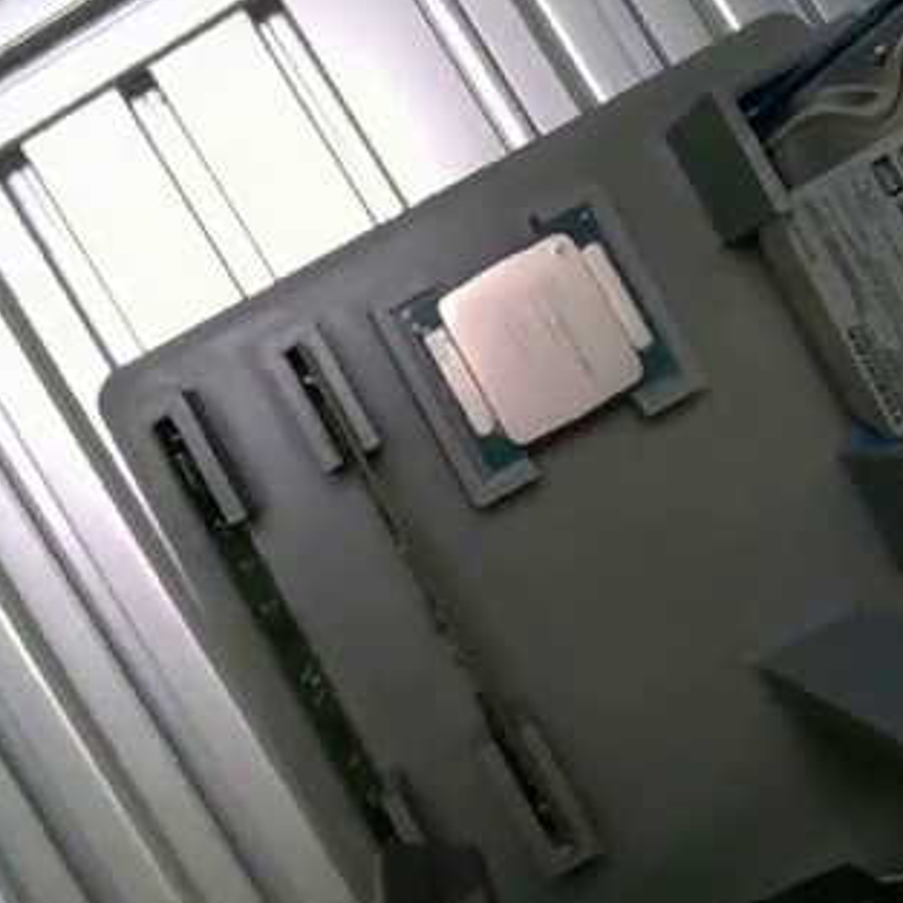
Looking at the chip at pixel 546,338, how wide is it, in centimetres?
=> It's about 3.8 cm across.
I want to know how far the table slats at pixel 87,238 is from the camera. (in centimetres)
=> The camera is 30.1 cm from the table slats at pixel 87,238.
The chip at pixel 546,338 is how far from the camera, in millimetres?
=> I'd say 277 mm.
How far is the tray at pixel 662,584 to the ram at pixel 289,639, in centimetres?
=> roughly 9.6 cm
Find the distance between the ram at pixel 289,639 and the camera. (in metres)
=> Its depth is about 0.279 m.
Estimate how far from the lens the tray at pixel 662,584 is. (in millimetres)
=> Roughly 290 mm.
